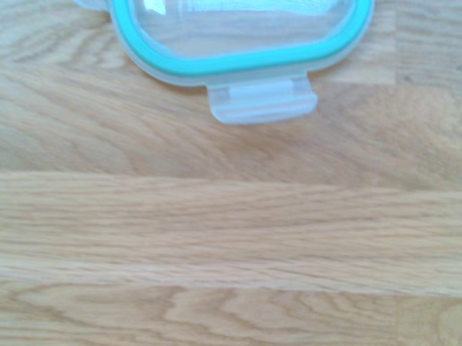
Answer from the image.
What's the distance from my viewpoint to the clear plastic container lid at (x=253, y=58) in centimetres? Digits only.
20.7

